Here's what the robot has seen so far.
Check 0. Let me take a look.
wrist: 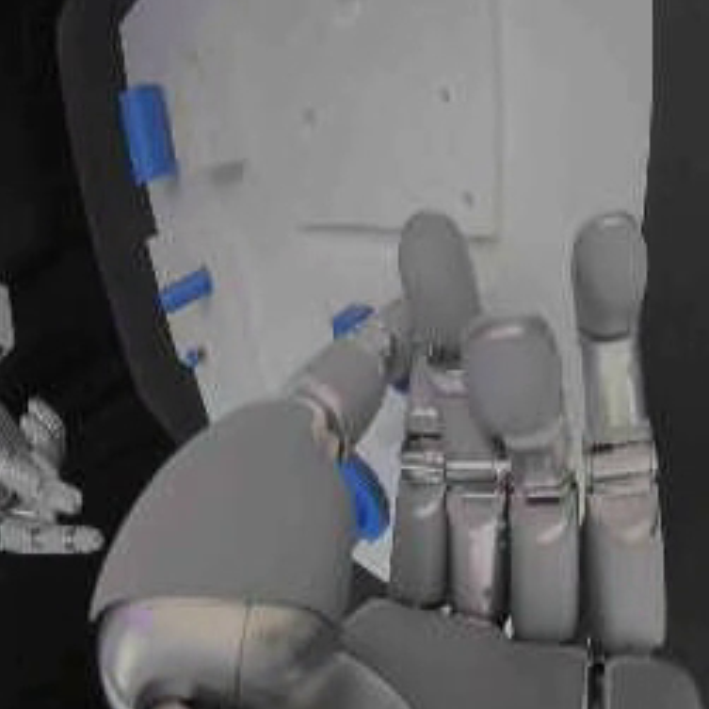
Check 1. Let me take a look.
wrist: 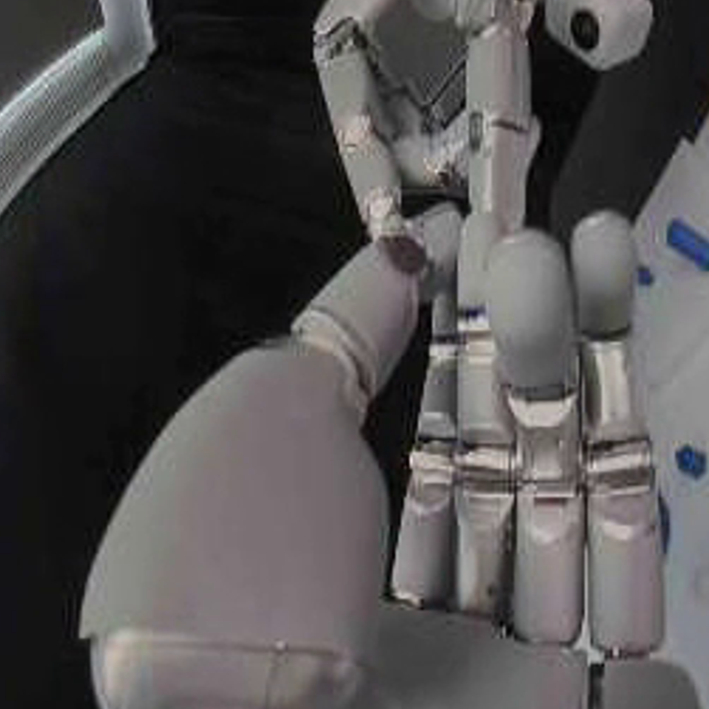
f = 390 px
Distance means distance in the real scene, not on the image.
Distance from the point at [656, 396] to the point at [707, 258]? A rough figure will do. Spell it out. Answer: ninety-six millimetres
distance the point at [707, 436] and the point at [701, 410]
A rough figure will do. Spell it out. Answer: seventeen millimetres
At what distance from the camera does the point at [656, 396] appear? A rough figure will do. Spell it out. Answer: two hundred forty-three millimetres
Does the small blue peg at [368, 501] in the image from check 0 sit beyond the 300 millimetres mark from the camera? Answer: no
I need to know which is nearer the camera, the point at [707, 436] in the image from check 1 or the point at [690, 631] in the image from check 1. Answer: the point at [690, 631] in the image from check 1
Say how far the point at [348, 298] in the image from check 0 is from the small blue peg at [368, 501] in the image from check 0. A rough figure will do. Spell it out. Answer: one hundred eight millimetres
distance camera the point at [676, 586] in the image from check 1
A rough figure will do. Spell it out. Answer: one hundred sixty-six millimetres
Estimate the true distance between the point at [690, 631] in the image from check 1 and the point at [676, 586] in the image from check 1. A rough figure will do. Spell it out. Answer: twenty-eight millimetres
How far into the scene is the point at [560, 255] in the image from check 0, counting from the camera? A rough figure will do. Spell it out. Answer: one hundred twenty-five millimetres
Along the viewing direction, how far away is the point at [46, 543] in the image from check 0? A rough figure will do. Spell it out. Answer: two hundred sixty-one millimetres
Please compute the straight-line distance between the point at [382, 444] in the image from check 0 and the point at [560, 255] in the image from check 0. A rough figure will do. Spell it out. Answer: one hundred thirty-six millimetres
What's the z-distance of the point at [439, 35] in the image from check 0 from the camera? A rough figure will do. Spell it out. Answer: one hundred sixteen millimetres
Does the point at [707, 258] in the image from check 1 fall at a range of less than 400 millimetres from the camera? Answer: yes
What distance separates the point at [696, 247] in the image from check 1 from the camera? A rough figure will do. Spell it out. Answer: one hundred eighty-nine millimetres
